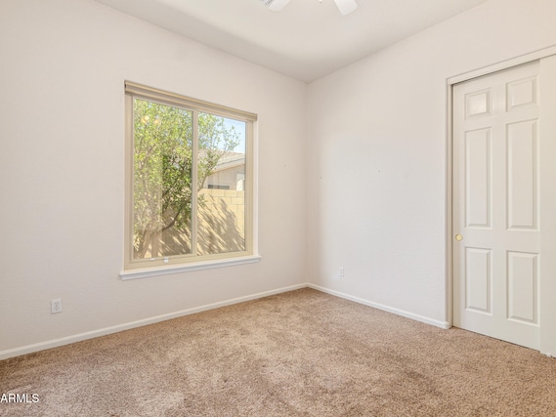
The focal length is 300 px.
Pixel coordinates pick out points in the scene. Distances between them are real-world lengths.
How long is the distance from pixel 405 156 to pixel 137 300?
2956 mm

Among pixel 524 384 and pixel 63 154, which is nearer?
pixel 524 384

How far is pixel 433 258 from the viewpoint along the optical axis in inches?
112

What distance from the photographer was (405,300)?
308 centimetres

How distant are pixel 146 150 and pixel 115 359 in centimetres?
185

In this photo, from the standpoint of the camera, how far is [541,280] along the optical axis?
7.36ft

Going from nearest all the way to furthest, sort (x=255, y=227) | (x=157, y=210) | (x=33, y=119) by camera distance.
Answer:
(x=33, y=119), (x=157, y=210), (x=255, y=227)

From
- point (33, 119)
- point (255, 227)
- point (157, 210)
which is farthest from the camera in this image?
point (255, 227)

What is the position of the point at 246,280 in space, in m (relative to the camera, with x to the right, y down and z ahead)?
(-0.37, 0.86, 3.62)

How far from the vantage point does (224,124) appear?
358 cm

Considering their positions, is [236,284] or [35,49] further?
[236,284]

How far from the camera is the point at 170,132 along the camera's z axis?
317 cm

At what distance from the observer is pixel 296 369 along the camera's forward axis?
2.08m

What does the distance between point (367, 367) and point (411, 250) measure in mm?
1362

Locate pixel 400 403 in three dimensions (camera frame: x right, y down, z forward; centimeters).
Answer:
(69, 110, 170)

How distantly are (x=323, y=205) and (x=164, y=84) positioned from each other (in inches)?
90.6

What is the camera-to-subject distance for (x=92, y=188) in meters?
2.60

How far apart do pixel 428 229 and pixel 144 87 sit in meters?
3.03

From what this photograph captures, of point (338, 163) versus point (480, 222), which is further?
point (338, 163)

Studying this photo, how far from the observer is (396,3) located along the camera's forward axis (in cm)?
253

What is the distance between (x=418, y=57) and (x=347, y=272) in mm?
2440

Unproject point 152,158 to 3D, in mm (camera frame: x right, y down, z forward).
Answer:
(-1250, -499, 3052)

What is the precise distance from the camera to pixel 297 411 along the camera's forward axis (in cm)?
165
